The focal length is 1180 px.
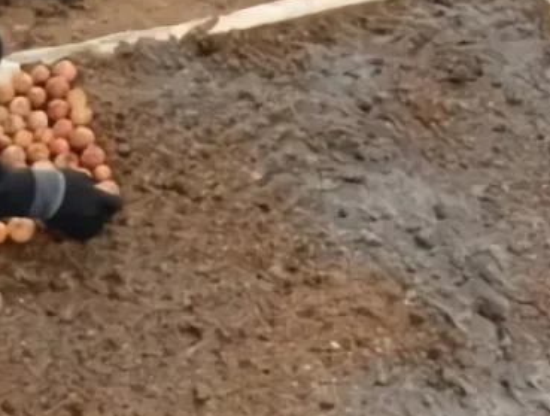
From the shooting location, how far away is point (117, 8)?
218 cm

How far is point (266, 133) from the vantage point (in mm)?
1871

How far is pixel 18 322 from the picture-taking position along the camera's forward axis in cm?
161

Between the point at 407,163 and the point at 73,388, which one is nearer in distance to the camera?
the point at 73,388

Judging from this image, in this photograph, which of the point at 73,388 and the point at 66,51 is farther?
the point at 66,51

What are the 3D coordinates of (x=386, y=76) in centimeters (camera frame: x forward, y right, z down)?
(198, 19, -22)

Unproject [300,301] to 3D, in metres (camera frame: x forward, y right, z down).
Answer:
(1.69, 0.04, 0.13)

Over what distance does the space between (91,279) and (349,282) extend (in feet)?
1.22

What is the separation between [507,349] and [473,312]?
72mm

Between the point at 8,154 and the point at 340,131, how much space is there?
1.74 ft

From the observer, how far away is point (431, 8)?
2.09 metres

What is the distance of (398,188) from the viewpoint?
72.8 inches

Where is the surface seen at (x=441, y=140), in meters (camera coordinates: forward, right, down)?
(1.93, 0.27, -0.11)

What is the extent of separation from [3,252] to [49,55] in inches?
14.3

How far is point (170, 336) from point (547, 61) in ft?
2.86

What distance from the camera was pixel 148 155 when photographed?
1.80 m

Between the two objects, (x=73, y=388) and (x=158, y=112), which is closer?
(x=73, y=388)

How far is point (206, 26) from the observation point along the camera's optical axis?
6.43ft

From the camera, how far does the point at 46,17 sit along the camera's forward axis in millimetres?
2140

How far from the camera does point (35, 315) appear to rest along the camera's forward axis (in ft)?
5.31

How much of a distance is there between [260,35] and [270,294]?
20.0 inches
